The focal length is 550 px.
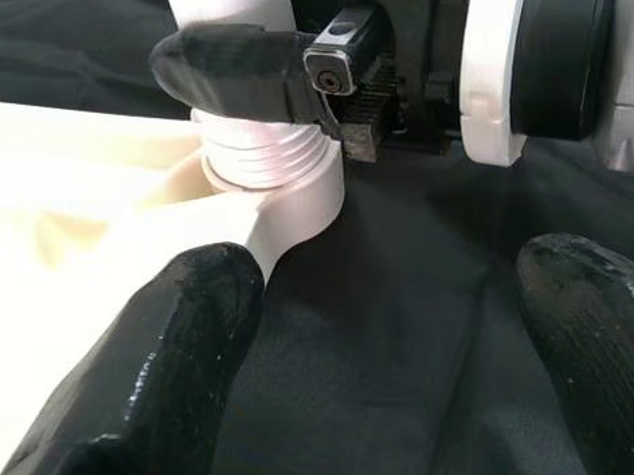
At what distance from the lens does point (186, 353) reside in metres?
0.069

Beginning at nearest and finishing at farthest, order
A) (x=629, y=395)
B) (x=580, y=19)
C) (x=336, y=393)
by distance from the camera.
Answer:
(x=629, y=395)
(x=580, y=19)
(x=336, y=393)

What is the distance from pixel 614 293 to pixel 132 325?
0.204 ft

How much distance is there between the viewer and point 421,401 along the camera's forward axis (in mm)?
169

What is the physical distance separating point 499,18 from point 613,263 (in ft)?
0.204

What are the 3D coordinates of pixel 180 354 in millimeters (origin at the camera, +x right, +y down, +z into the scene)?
(-17, 14, 68)

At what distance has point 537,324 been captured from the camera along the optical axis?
89 mm

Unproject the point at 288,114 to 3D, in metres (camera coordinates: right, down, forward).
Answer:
(-0.008, -0.033, 0.145)

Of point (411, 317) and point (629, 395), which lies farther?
point (411, 317)

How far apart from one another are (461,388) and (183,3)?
5.60 inches

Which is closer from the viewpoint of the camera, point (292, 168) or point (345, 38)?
point (345, 38)

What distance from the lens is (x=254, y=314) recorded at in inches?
3.77

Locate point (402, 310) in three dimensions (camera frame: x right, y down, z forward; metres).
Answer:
(0.030, 0.026, 0.191)

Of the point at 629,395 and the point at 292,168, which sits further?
the point at 292,168

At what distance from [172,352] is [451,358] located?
0.421 ft

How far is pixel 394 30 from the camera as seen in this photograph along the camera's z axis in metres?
0.129

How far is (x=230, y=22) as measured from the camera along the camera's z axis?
0.152m

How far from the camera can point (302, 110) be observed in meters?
0.142

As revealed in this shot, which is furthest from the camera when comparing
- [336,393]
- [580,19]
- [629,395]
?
[336,393]

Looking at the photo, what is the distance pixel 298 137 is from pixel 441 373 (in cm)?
8.9

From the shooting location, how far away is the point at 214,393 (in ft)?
0.252

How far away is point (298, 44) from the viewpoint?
133 mm
